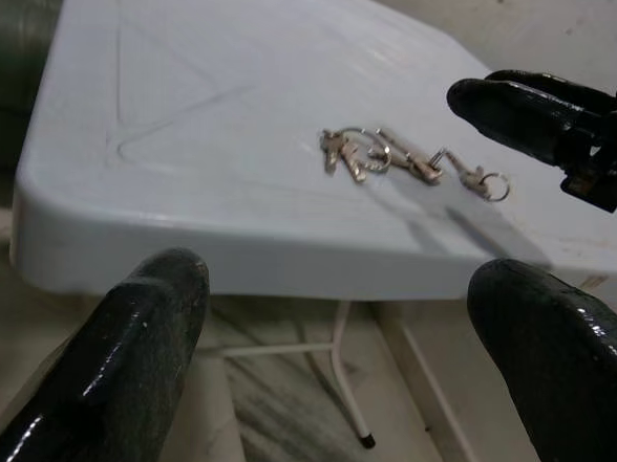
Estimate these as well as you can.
depth check: the keys @ (376, 153) vs the point at (232, 326), which is farther
The point at (232, 326).

If I'm looking through this camera, how far away is the point at (397, 356)?
About 43.9 in.

Find which of the point at (302, 262) and the point at (291, 376) lies farther from the camera.
The point at (291, 376).

hey which is further back, the point at (21, 5) or the point at (245, 242)
The point at (21, 5).

What depth does the camera see the point at (100, 126) at?
About 7.6 in.

How distant is the point at (245, 242) from the keys @ (376, 153)?
About 6.0 in.

Distance of the point at (291, 376) relative to the point at (232, 326)?
About 7.1 in.

Can you estimate how far the point at (302, 262) is from the point at (100, 126)?
About 4.3 in.

